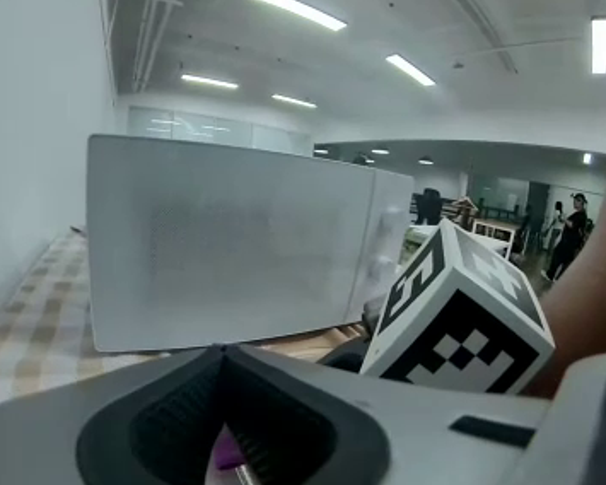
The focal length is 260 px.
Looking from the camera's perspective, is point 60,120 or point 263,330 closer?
point 263,330

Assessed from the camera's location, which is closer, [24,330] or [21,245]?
[24,330]

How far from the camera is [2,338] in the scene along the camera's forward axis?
17.3 cm

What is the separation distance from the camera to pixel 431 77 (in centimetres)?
386.1

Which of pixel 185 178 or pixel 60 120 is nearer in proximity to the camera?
pixel 185 178

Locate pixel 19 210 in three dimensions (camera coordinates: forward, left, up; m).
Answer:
(0.416, 0.747, 0.077)

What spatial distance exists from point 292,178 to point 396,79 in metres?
5.932

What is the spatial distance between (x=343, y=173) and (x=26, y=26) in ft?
2.839

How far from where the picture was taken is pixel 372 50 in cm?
410.8

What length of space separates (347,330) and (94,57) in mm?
2367

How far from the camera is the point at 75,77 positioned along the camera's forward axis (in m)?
0.860

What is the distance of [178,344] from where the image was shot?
0.904 ft

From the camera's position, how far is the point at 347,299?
0.411m

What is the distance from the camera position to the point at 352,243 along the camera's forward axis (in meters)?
0.381

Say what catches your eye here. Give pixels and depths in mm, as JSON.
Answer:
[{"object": "microwave", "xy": [231, 241], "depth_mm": 277}]

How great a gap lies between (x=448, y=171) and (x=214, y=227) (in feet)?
21.066

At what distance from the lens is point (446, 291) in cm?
10.1

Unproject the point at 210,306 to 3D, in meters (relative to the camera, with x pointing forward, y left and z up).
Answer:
(0.286, 0.105, -0.077)
